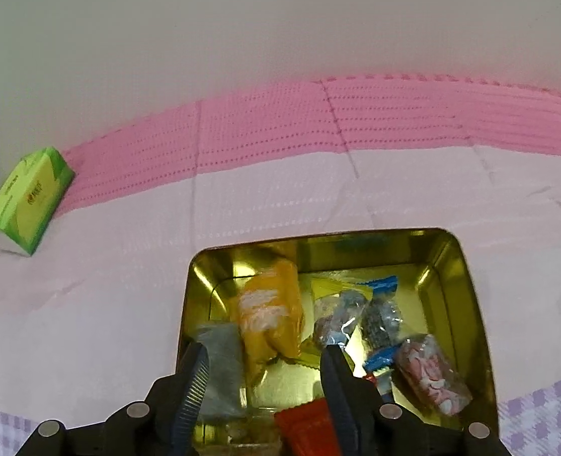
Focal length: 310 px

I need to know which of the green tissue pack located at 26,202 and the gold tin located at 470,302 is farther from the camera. the green tissue pack
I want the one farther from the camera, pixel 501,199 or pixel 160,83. pixel 160,83
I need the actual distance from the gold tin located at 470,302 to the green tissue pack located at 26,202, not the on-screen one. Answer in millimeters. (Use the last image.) around 447mm
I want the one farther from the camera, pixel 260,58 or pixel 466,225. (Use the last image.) pixel 260,58
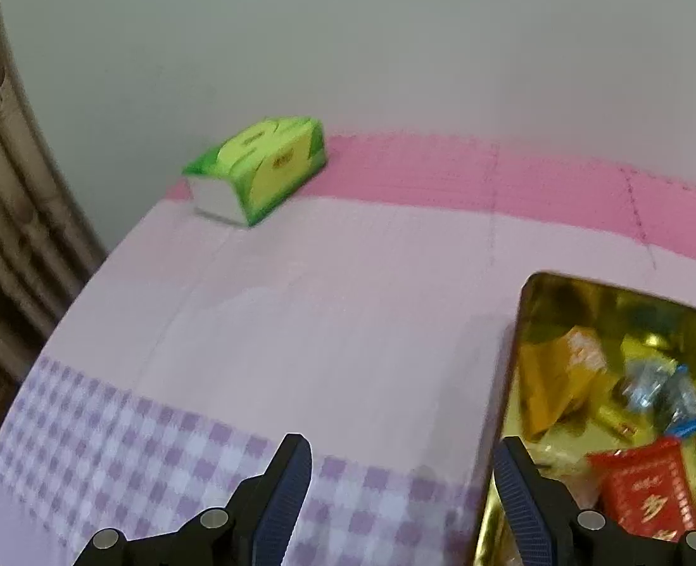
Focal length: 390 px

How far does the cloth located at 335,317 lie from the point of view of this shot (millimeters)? around 281mm
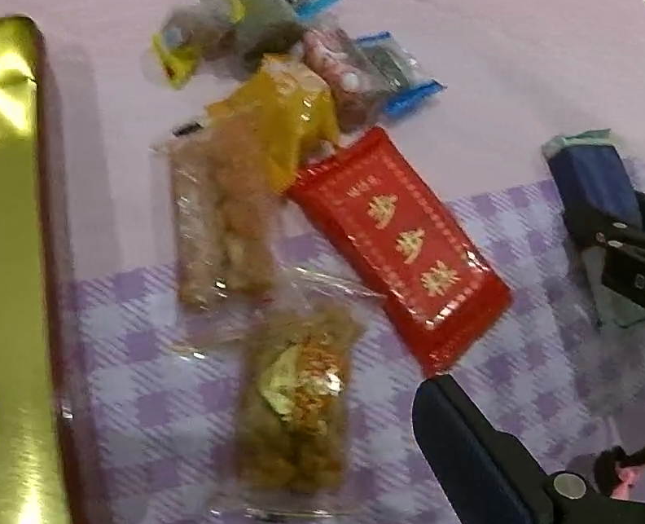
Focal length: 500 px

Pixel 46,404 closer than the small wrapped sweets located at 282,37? yes
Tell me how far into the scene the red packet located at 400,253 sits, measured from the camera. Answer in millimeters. around 217mm
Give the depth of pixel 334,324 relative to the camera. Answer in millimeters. around 198mm
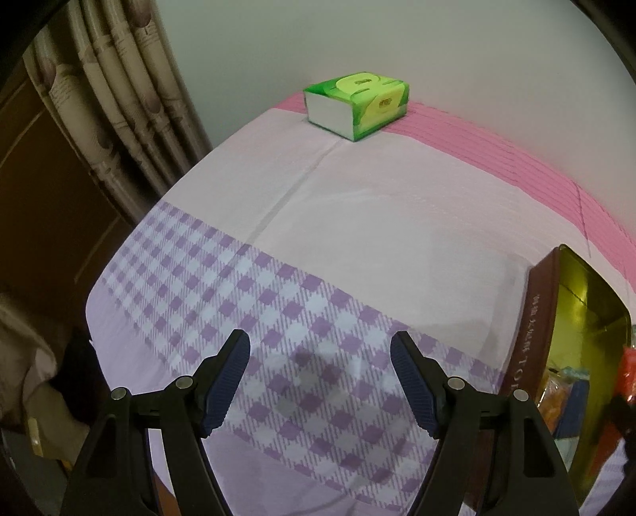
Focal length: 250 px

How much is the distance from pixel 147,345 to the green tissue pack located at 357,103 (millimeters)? around 350mm
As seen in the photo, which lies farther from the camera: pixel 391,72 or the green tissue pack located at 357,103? pixel 391,72
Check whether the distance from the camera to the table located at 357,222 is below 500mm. yes
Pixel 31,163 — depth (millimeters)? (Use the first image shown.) around 300mm
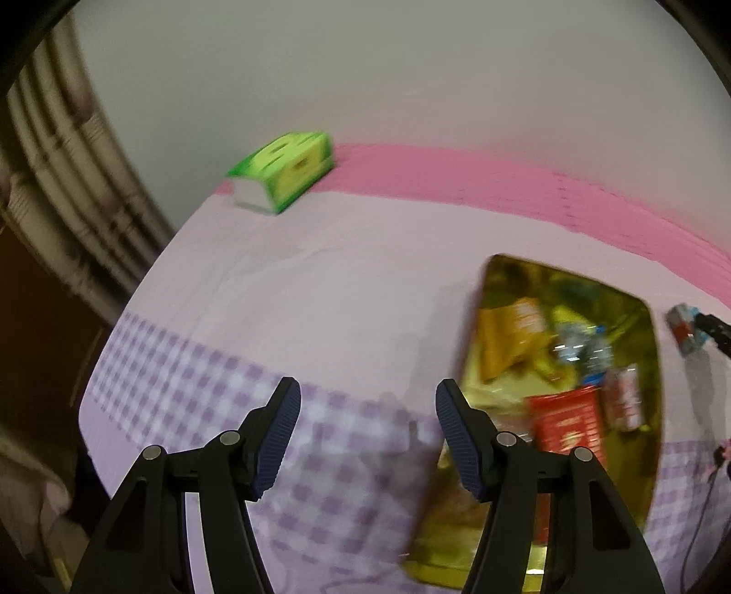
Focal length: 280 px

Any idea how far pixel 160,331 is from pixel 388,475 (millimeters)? around 286mm
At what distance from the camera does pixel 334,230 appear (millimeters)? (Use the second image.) around 356mm
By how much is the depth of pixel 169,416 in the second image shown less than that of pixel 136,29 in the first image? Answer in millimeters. 54mm
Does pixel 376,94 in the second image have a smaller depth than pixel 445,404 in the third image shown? no
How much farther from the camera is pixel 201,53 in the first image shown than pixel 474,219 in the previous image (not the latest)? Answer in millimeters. 122mm
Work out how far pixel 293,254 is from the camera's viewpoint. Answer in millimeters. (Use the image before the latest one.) around 214mm
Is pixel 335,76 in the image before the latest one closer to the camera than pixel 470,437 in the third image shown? no
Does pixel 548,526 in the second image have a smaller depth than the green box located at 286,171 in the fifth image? yes
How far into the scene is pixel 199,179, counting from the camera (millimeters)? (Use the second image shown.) around 381mm
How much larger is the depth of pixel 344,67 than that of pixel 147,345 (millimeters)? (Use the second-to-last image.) around 178mm
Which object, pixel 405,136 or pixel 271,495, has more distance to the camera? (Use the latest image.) pixel 405,136
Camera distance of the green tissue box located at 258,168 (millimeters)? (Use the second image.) around 366mm
